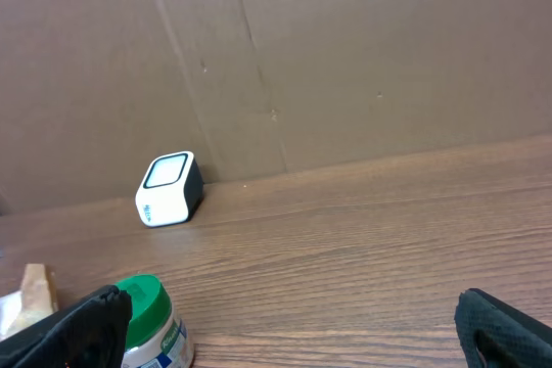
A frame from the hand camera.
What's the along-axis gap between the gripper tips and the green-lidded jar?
~11.3 centimeters
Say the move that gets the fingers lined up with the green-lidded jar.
11.4 centimeters left / 15.8 centimeters down
